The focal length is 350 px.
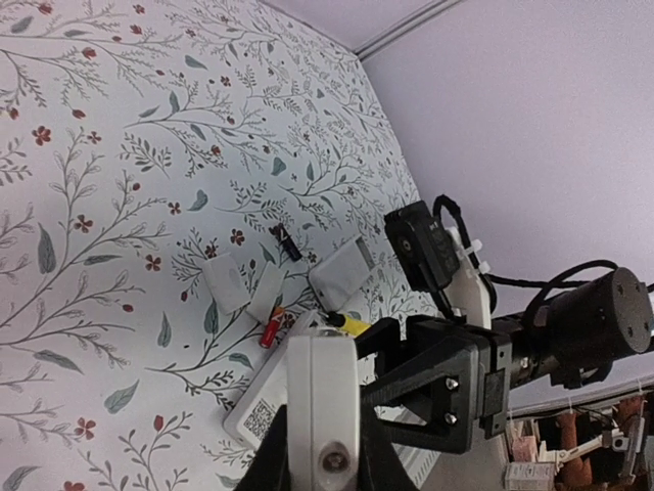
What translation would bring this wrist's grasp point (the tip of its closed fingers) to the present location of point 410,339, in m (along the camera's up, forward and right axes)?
(-0.017, 0.141, 0.060)

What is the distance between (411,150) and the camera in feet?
2.67

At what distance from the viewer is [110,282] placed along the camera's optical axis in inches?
8.43

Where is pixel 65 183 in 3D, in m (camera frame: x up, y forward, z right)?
(0.042, 0.205, -0.189)

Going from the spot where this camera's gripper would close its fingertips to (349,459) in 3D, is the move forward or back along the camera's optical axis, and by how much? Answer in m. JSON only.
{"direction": "back", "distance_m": 0.029}

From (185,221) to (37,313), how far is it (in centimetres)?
14.7

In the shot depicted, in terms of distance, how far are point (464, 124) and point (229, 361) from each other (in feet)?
2.36

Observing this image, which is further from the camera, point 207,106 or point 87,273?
point 207,106

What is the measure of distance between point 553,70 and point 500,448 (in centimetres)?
93.3

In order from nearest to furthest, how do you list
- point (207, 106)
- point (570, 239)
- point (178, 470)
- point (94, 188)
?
point (178, 470) → point (94, 188) → point (207, 106) → point (570, 239)

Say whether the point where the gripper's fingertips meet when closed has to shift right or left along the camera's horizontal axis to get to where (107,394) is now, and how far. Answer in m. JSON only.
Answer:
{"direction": "left", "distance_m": 0.143}

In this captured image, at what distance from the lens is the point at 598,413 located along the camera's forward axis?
58.6cm

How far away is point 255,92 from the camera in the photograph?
0.42 metres

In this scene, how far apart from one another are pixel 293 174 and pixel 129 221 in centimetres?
22.7

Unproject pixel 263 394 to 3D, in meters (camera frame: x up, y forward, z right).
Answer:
(-0.122, 0.258, -0.049)

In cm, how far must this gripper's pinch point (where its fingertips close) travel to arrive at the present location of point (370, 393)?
7.6

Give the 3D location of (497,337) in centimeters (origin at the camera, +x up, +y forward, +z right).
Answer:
(-5.5, 17.8, 9.9)

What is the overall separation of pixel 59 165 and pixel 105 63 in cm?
12.1

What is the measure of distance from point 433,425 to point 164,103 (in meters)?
0.34

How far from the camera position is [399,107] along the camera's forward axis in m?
0.82

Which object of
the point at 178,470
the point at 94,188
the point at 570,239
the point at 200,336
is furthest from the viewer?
the point at 570,239

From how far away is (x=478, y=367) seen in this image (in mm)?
162

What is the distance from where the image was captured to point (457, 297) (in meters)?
0.22

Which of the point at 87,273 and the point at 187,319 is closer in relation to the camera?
the point at 87,273

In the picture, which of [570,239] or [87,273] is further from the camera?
[570,239]

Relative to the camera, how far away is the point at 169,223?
26.9cm

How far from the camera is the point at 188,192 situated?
11.57 inches
